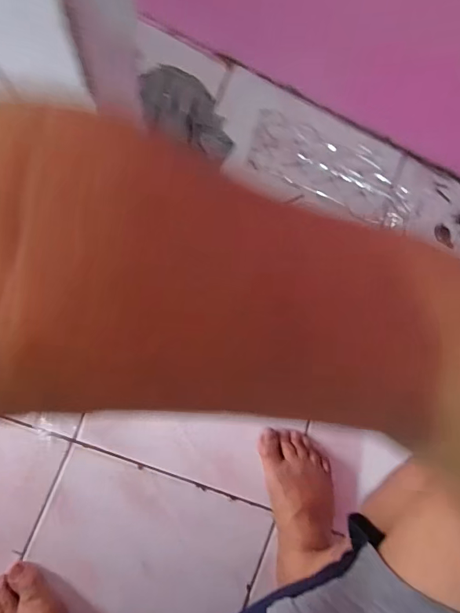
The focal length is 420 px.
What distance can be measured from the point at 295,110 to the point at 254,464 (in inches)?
20.64

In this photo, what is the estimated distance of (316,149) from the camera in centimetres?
62.9

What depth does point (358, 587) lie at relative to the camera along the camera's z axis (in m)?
0.30

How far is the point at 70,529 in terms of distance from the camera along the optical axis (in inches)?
21.52

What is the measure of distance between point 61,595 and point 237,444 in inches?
11.21

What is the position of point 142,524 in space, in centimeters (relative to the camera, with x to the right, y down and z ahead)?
(-11.8, 29.3, 56.3)

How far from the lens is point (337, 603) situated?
0.31 meters

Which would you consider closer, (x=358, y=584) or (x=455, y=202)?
(x=358, y=584)

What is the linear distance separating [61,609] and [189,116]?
0.65m

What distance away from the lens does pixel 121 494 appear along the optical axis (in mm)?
560

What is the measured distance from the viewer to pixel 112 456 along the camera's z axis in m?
0.56

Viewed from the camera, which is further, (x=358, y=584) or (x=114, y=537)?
(x=114, y=537)

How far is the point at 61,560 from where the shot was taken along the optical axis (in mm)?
540

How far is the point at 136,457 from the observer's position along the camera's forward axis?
56.7 cm

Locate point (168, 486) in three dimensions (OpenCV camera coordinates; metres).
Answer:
(-0.083, 0.246, 0.572)

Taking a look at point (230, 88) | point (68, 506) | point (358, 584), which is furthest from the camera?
point (230, 88)

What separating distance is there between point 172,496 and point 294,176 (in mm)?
484

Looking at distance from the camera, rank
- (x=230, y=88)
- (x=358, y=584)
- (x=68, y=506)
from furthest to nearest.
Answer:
(x=230, y=88) > (x=68, y=506) > (x=358, y=584)

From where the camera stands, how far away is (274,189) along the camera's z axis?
59.4 cm

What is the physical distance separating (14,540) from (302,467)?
0.39 meters

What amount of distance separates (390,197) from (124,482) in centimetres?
55.4

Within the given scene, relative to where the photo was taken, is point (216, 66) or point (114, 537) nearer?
point (114, 537)

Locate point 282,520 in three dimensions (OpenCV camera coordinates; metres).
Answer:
(0.070, 0.284, 0.558)
